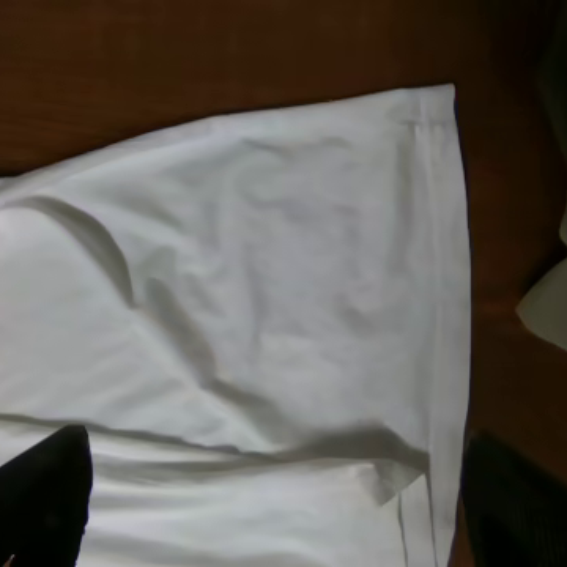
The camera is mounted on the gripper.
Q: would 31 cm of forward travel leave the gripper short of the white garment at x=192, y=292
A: No.
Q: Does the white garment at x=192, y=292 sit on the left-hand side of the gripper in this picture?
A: Yes.
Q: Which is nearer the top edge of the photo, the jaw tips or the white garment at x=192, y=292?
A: The white garment at x=192, y=292.
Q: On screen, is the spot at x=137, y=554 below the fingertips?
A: Yes.
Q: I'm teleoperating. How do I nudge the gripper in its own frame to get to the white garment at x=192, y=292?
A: 5.6 cm to the left / 7.2 cm down / 22.5 cm forward.
